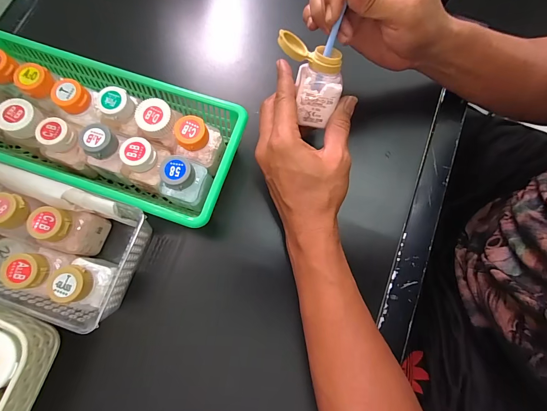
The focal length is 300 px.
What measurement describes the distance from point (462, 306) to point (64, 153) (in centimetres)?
53.0

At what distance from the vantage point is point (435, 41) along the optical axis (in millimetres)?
285

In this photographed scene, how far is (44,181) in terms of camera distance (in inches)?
10.42

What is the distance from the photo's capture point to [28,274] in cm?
25.1

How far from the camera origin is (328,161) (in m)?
0.281

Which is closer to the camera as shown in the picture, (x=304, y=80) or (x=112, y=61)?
(x=304, y=80)

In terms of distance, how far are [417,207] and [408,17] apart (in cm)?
19.5

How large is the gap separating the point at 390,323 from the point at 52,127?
0.388m

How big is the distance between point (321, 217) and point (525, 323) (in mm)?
210

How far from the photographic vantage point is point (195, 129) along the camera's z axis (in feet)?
0.928

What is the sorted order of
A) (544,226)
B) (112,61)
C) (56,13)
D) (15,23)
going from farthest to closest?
1. (112,61)
2. (56,13)
3. (15,23)
4. (544,226)

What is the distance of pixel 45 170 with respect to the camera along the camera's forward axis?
293 millimetres

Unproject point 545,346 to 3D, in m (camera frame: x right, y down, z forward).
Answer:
(0.223, 0.115, 0.247)

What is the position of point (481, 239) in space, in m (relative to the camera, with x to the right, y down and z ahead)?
(0.303, 0.050, 0.437)

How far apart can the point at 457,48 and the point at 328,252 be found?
0.243 metres

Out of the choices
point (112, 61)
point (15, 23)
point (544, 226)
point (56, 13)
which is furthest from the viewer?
point (112, 61)

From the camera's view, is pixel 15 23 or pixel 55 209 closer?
pixel 55 209

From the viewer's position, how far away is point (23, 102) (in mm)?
290

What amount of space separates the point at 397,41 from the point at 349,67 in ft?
0.501

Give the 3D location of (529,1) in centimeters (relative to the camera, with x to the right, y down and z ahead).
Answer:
(74.6, -59.3, 87.7)

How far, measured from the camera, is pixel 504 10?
0.904 meters

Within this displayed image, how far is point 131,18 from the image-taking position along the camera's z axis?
495mm
